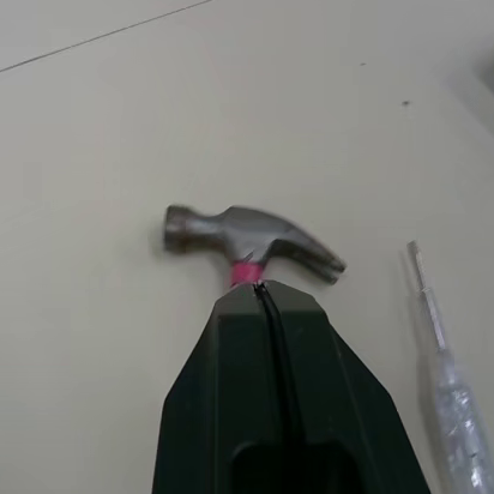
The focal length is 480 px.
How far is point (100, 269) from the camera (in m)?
0.19
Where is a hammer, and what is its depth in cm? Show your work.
Location: (246, 234)
Opposite edges: (164, 244), (325, 248)
Size in the image = sqrt((325 - 164)^2 + (248 - 244)^2) = 161 px
Physical size ≈ 6.4 cm
Distance from the camera = focal length * physical size / size in the image = 480 * 6.4 / 161 = 19.1 cm
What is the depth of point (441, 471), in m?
0.16
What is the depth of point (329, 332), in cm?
7.2
